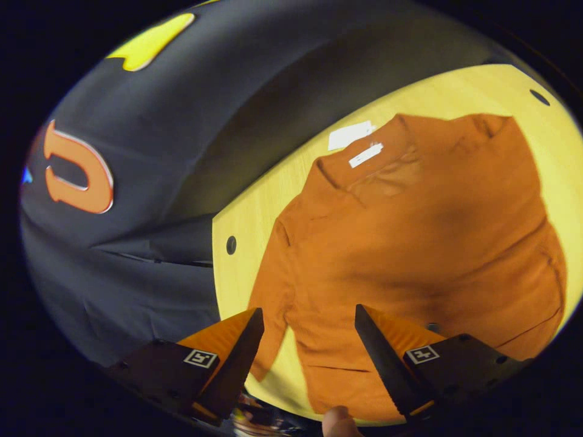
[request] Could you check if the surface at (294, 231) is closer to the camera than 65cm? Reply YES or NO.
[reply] YES.
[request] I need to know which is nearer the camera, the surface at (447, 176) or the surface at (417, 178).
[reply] Looks like the surface at (447, 176).
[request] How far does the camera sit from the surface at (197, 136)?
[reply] About 27.4cm from the camera.
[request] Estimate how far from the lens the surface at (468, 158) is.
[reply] 15.9cm or so.
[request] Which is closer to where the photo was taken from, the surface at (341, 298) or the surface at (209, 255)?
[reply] The closer one is the surface at (341, 298).
